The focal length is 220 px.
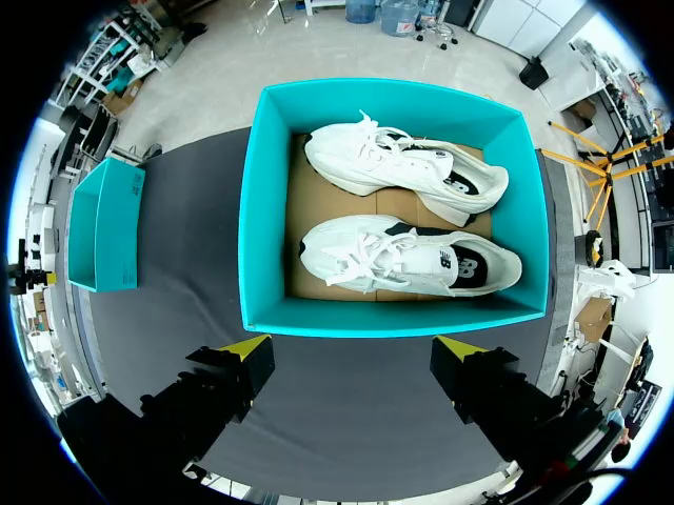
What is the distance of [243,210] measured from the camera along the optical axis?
0.20 meters

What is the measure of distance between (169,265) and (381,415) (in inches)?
20.59

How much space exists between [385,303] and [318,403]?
23.5cm

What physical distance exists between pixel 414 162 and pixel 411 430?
48.5cm

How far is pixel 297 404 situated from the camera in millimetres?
345

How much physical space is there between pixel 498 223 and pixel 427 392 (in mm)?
331

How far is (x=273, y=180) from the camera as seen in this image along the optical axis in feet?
0.90

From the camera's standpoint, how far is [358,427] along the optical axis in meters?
0.34

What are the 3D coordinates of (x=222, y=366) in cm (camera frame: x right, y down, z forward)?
(-4.8, 3.9, 6.4)

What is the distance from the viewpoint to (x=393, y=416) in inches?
13.60

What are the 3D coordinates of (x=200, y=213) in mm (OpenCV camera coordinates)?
(-292, -88, 342)

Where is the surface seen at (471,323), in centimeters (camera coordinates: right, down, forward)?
(12.5, 6.9, 20.6)

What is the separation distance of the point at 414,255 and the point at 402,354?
0.630 feet

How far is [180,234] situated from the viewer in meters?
0.34

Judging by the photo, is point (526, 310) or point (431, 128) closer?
point (526, 310)

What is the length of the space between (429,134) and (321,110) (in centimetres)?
18.1

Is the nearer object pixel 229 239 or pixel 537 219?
pixel 537 219

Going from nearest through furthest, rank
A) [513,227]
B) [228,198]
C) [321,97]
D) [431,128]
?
1. [321,97]
2. [513,227]
3. [431,128]
4. [228,198]

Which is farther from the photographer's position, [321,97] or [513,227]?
[513,227]

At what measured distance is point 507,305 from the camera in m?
0.26

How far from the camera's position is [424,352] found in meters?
0.34

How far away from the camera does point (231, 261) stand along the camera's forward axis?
0.34 metres

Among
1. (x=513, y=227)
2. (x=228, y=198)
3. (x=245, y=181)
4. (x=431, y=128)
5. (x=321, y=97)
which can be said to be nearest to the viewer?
(x=245, y=181)
